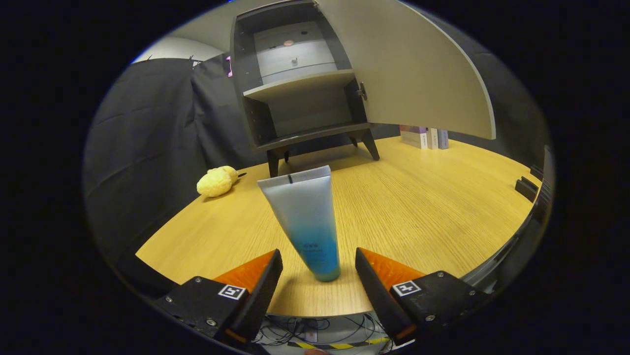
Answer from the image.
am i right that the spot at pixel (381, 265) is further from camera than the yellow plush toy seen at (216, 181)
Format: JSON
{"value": false}
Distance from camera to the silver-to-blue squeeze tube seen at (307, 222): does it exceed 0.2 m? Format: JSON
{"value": false}
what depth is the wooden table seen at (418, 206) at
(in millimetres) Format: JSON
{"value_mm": 216}
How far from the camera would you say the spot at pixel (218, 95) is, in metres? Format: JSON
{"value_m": 0.761}
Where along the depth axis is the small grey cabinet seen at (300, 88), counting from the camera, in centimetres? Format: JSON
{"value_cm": 43.6}
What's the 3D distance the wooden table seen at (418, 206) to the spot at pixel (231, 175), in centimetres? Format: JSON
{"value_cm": 57.3}
